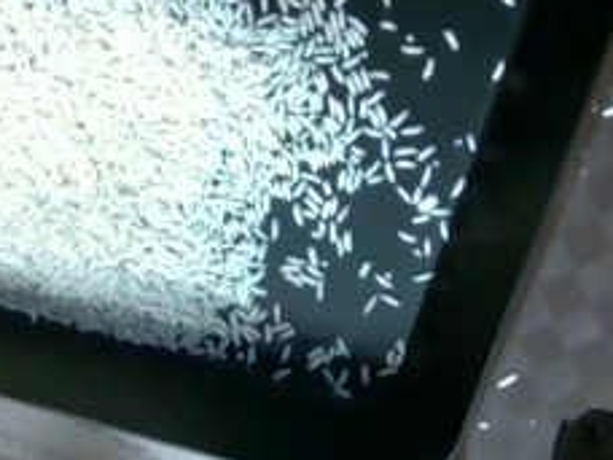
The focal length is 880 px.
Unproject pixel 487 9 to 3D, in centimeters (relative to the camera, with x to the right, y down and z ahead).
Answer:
(5.3, -6.5, 25.5)

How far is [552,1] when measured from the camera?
9.90 inches

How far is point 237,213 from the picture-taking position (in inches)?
10.35

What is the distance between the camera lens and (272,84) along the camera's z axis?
255 mm

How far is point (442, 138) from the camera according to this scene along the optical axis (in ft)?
0.865

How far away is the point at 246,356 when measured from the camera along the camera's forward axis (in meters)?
0.275

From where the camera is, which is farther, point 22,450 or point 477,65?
point 22,450

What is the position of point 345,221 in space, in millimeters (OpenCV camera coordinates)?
(11, -3, 267)

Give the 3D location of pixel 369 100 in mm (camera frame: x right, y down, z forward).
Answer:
(18, -38, 259)

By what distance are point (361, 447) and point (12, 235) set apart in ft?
0.401

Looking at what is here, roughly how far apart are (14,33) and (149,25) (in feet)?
0.128

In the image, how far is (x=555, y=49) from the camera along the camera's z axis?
0.820 ft

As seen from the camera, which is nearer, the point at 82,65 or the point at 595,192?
the point at 82,65

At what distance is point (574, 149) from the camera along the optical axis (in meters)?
0.239

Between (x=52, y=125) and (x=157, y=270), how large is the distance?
0.054 metres

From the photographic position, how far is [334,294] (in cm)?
27.3

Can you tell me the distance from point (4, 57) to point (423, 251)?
0.453ft

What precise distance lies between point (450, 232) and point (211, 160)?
7.6 centimetres

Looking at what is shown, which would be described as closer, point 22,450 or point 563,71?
point 563,71

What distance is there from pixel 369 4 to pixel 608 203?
0.096 m

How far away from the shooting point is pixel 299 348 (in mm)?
276
